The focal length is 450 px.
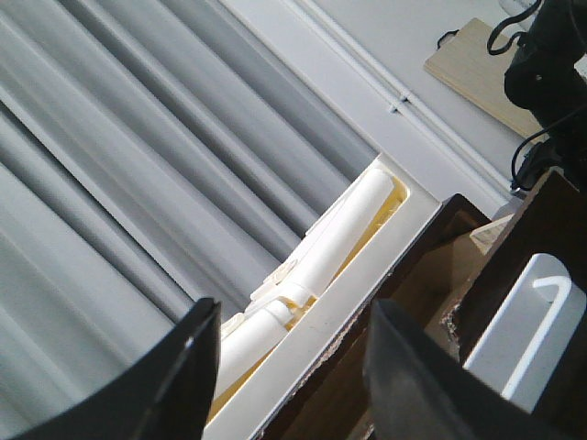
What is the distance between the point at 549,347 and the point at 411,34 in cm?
114.9

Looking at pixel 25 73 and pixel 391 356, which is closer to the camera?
pixel 391 356

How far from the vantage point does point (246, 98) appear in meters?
1.022

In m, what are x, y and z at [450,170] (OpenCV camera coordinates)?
(0.377, -0.076, 1.091)

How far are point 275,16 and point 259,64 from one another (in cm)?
14.2

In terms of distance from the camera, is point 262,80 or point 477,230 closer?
point 477,230

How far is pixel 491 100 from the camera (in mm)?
1169

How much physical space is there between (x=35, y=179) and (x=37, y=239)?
0.121 meters

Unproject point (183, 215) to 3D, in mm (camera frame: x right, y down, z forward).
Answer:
(-217, 28, 890)

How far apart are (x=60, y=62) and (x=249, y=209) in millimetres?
499

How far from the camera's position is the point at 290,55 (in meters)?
1.096

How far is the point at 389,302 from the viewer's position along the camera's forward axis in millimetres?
111

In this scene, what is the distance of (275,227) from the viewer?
36.43 inches

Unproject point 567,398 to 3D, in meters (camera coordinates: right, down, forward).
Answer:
(0.153, 0.110, 0.255)

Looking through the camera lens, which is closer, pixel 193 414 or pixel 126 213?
pixel 193 414

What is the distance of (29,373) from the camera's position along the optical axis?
2.439 feet

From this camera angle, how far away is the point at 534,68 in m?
0.444

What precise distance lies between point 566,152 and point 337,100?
64.3 cm

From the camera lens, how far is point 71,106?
912mm

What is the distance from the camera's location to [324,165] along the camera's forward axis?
3.322 feet

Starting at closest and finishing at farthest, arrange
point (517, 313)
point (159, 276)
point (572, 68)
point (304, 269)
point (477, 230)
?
point (517, 313) → point (304, 269) → point (477, 230) → point (572, 68) → point (159, 276)

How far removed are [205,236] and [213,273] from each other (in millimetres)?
73

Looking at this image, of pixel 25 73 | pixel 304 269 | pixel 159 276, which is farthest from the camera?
pixel 25 73
